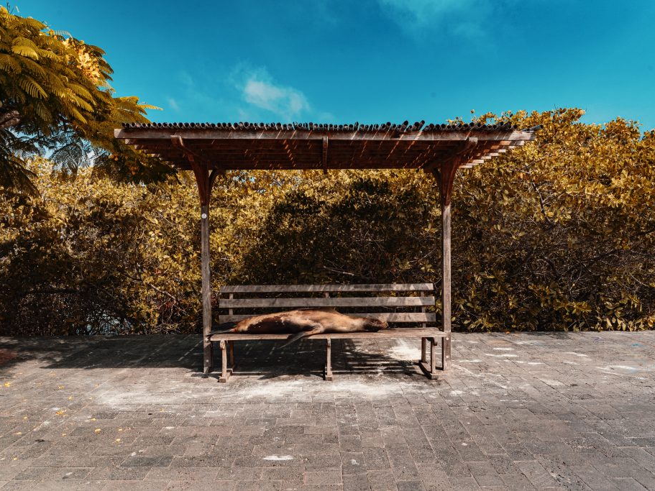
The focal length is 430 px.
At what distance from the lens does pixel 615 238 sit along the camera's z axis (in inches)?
295

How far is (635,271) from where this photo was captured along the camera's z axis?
25.7 feet

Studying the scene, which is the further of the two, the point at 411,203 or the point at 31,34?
the point at 411,203

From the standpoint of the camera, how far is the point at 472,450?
3211 mm

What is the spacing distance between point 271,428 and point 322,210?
4581mm

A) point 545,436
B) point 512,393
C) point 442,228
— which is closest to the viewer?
point 545,436

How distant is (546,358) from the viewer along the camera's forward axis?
5916 mm

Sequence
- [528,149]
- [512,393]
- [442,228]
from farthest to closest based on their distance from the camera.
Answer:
[528,149] → [442,228] → [512,393]

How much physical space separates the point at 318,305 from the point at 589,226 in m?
4.93

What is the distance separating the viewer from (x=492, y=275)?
7567mm

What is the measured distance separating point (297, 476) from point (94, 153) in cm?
452

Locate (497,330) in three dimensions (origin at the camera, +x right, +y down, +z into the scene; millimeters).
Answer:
(3097, 1550, 7962)

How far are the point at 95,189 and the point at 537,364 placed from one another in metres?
7.91

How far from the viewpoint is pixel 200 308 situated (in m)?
7.95

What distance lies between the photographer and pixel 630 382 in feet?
16.0

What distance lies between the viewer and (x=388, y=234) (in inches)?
298

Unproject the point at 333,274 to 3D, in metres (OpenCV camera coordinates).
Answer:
(0.11, 0.52, 7.85)

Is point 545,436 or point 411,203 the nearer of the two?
point 545,436

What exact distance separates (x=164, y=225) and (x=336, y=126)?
183 inches

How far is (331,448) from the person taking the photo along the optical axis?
3.24m

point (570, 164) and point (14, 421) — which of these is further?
point (570, 164)

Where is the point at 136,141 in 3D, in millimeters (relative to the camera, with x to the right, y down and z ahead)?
(-2135, -1155, 4794)

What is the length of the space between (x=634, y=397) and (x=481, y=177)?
13.3 feet
